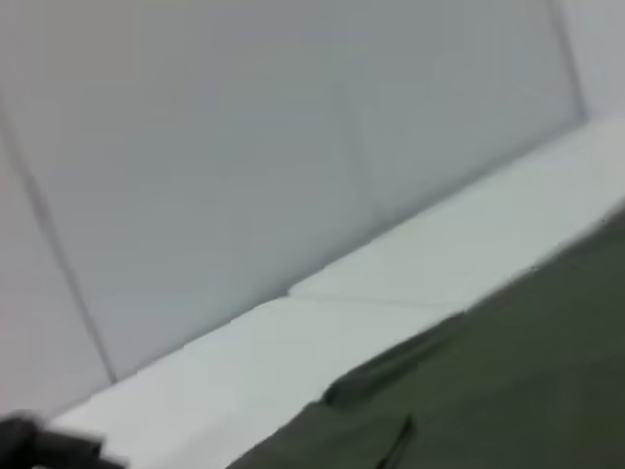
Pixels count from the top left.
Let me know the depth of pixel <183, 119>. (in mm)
That's 972 millimetres.
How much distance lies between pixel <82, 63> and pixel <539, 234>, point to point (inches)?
Estimated: 19.3 inches.
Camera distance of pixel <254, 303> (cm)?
Looks like 102.1 centimetres.
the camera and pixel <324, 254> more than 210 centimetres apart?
No
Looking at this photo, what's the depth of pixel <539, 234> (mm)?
Maybe 868 millimetres.
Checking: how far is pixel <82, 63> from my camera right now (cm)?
90.9 centimetres, roughly.
